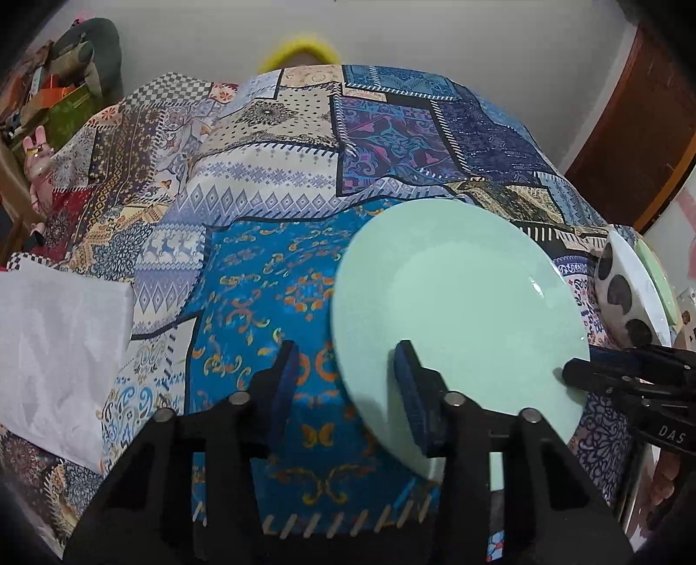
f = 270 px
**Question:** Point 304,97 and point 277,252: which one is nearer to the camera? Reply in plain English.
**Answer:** It's point 277,252.

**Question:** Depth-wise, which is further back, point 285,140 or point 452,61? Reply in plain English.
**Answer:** Point 452,61 is more distant.

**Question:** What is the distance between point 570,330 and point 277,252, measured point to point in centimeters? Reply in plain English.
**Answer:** I get 23.7 cm.

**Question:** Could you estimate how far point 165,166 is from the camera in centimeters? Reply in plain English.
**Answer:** It's about 41.6 cm away.

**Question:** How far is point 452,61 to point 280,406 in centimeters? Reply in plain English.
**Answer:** It comes to 156.2 cm.

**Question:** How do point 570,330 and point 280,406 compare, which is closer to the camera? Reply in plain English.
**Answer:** Point 280,406 is closer to the camera.

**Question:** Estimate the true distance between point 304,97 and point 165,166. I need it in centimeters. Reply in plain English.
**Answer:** 31.2 cm or so.

